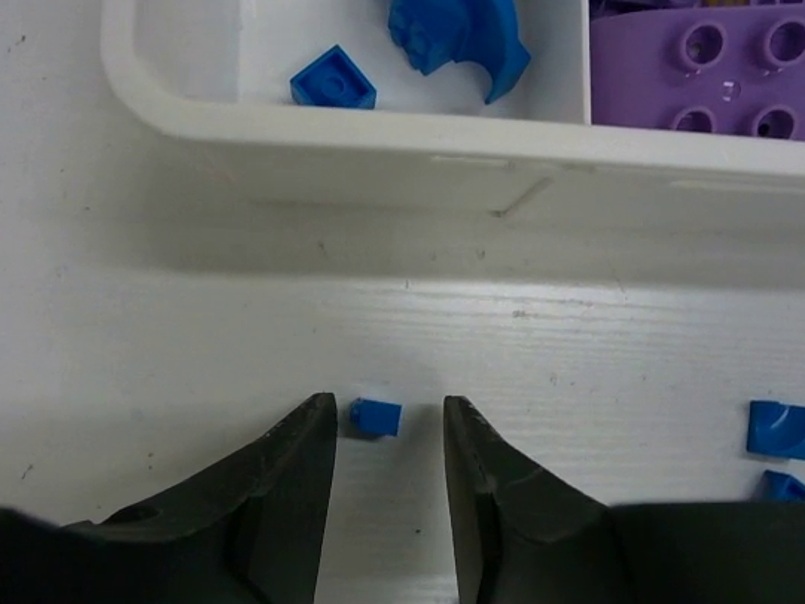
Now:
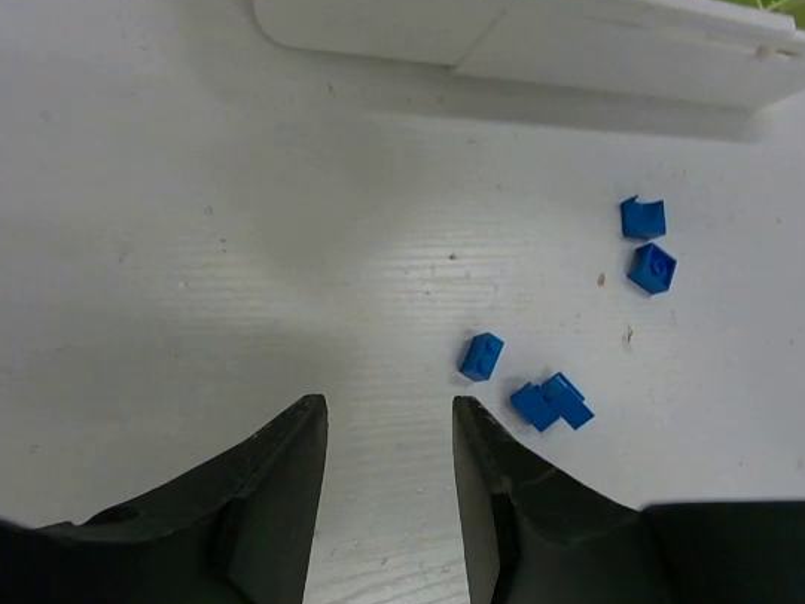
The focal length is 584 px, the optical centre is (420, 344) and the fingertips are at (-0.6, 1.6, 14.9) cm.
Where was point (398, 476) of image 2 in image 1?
out of view
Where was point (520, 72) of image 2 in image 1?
[604, 220]
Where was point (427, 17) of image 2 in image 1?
[448, 183]
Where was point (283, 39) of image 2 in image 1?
[259, 195]
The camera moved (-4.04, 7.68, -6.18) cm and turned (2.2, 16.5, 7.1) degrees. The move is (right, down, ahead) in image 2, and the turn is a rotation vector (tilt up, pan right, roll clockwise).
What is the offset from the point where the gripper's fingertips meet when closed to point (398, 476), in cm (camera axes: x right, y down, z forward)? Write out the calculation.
In image 1: out of view, so can't triangulate
Depth by eye ~ 19.6 cm
Right of the camera = (x - centre x) * depth / focal length = (398 - 420) * 19.6 / 584 = -0.7 cm
Down from the camera = (y - centre y) * depth / focal length = (476 - 344) * 19.6 / 584 = 4.4 cm
From the fingertips = (right, down, depth) - fingertips = (-0.7, 4.4, 19.6) - (-0.6, 1.6, 14.9) = (-0.1, 2.8, 4.7) cm
Between the fingers? no
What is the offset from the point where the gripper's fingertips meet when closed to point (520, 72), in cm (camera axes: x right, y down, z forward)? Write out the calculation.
In image 1: (604, 220)
Lens distortion: small
With the camera's turn undone = (604, 220) rotated by (-2.2, -16.5, -7.1) degrees = (415, 238)
Disparity in y = 238 - 72 = 166 px
Pixels from centre = 238 - 344 = -106 px
Depth = (focal length * move down - pixels from centre * move ahead) / disparity = (584 * 7.68 - (-106) * (-6.18)) / 166 = (4485.12 - 655.08) / 166 = 3830.04 / 166 = 23.1 cm
Right of the camera = (x - centre x) * depth / focal length = (520 - 420) * 23.1 / 584 = 4.0 cm
Down from the camera = (y - centre y) * depth / focal length = (72 - 344) * 23.1 / 584 = -10.8 cm
From the fingertips = (right, down, depth) - fingertips = (4.0, -10.8, 23.1) - (-0.6, 1.6, 14.9) = (4.6, -12.4, 8.2) cm
Between the fingers? no
